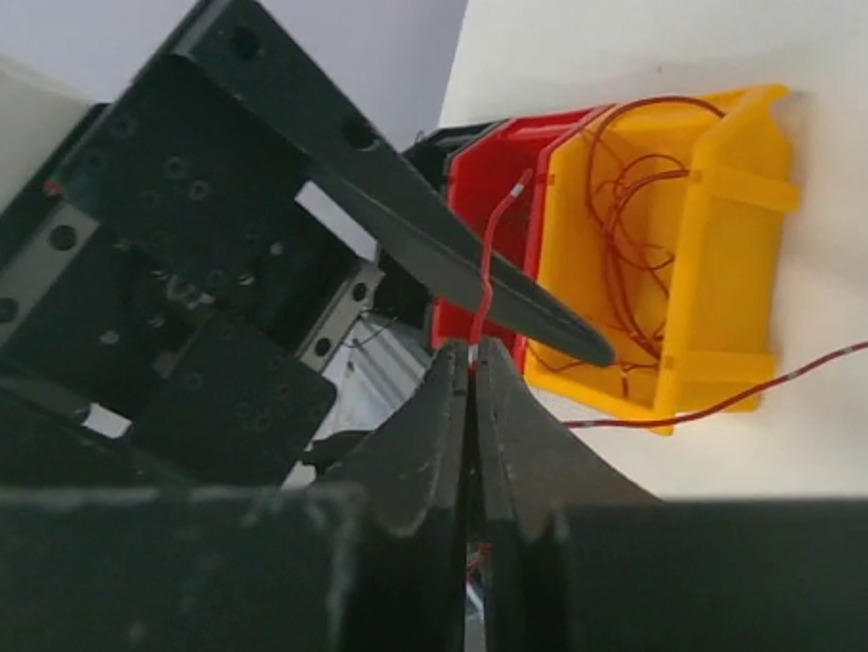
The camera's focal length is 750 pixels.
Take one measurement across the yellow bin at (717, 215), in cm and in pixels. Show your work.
Physical size: about 13.0 cm
Opposite edges: (544, 233), (775, 260)
Size in pixels = sqrt((775 - 544)^2 + (260 - 233)^2) = 233 px
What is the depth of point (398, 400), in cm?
74.4
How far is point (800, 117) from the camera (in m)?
0.39
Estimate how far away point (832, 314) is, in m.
0.36
